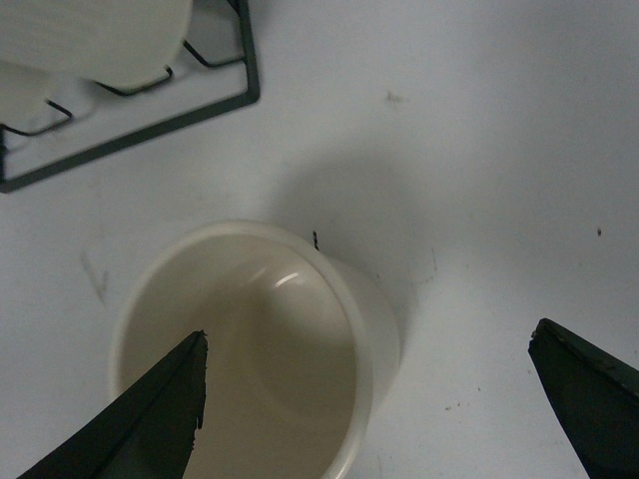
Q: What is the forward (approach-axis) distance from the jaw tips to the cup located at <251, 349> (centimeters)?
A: Around 8.5 cm to go.
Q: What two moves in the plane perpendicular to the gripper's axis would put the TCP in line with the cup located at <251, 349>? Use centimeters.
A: Move 4.6 cm to the left and 9.1 cm down.
